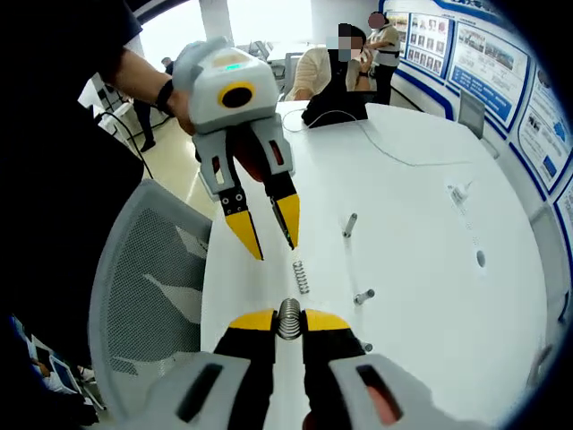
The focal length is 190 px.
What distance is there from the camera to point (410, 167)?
0.41 meters

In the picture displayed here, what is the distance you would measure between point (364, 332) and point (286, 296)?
0.444 feet

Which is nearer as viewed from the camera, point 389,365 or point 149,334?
point 389,365

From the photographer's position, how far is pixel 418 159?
0.42 meters

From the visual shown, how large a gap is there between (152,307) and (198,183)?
1507 mm

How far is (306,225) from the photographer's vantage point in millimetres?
337

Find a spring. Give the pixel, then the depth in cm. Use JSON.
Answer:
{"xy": [289, 318], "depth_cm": 10.7}

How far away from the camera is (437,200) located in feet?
1.14

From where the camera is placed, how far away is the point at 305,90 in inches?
31.49

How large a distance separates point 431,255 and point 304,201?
0.906 ft

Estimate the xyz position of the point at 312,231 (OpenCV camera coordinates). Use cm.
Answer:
(4.0, 1.7, 33.0)

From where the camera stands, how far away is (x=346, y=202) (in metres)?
0.36

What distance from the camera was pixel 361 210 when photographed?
0.35 m

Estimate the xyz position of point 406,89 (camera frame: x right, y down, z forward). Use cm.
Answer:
(203.3, -233.3, 221.3)

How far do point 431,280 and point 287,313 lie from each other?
0.986 feet

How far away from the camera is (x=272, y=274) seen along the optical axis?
29.3 cm

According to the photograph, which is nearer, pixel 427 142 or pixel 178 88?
pixel 178 88

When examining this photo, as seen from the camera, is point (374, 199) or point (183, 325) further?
point (374, 199)
